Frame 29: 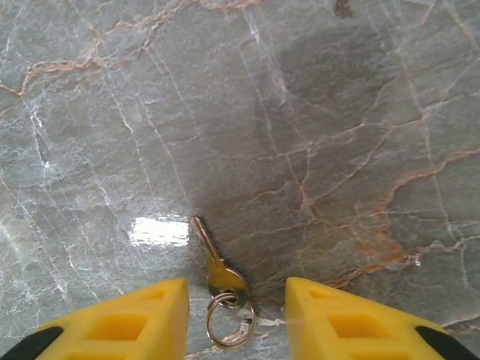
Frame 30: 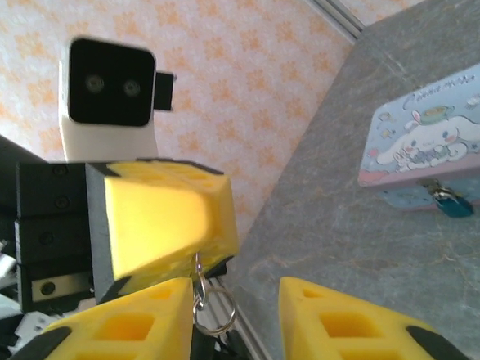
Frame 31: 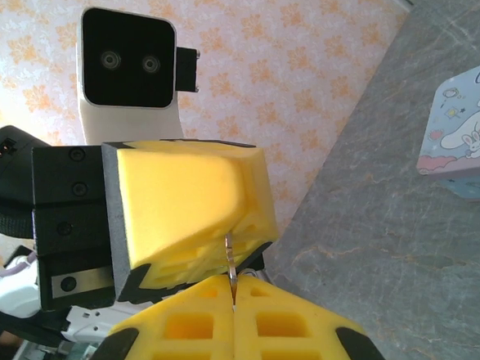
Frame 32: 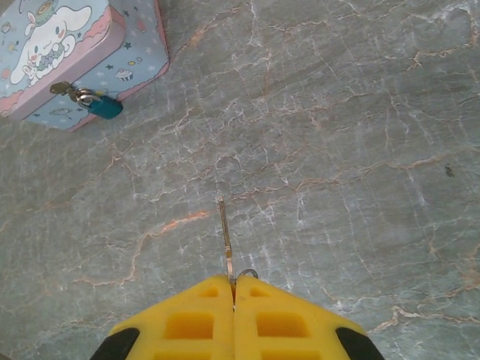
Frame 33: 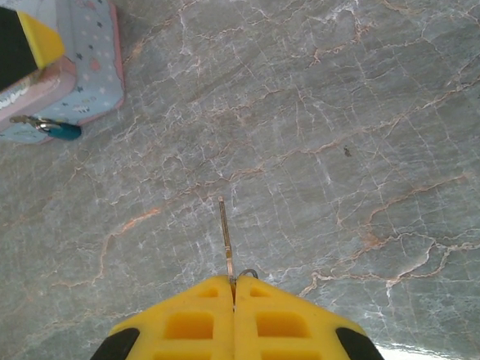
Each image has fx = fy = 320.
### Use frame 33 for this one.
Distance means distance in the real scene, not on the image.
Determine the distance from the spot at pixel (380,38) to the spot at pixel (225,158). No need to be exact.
~0.14 m

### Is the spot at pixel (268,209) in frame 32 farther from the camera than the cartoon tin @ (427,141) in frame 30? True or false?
false

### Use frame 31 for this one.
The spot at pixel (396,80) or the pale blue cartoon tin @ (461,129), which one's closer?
the pale blue cartoon tin @ (461,129)

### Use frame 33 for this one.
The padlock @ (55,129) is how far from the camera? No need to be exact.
~0.34 m

